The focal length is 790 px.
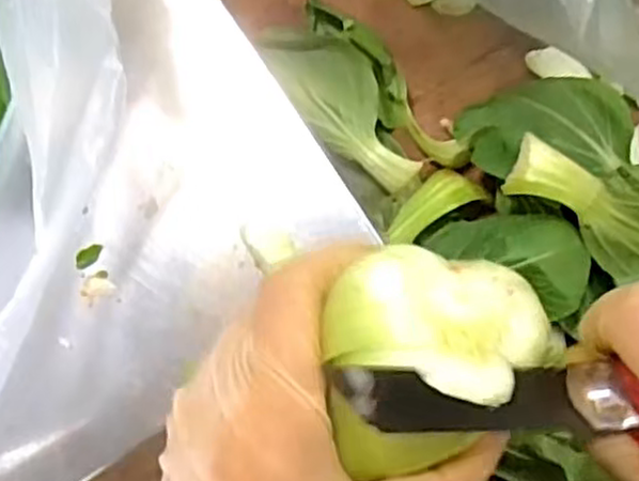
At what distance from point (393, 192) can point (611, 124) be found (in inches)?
4.94

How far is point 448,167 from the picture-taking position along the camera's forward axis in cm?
46.8

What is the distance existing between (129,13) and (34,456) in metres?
0.221

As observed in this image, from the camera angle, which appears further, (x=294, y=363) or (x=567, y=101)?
(x=567, y=101)

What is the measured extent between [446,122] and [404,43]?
0.062 metres

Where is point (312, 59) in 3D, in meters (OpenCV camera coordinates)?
(-0.004, -0.109, 0.476)

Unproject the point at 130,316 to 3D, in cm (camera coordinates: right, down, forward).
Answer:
(-9.1, 3.7, 38.1)

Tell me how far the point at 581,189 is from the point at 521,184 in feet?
0.101

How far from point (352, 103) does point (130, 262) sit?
166 millimetres

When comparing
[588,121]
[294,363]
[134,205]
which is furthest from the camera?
[588,121]

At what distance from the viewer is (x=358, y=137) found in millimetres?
462

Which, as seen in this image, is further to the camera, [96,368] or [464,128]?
[464,128]

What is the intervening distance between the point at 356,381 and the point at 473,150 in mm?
298

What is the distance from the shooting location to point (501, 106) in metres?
0.444

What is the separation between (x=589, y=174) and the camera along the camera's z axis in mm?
416

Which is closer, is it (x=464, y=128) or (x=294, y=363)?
(x=294, y=363)

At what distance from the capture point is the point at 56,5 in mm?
307

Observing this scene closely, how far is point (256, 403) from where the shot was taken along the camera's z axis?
20.8 cm

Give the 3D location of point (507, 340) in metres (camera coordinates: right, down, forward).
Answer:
(0.049, 0.026, 0.205)

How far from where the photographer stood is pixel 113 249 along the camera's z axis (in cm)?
38.1

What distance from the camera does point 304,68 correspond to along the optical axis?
1.562 ft

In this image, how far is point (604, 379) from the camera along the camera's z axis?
0.209m

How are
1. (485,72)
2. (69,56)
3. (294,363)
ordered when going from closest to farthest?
(294,363) < (69,56) < (485,72)
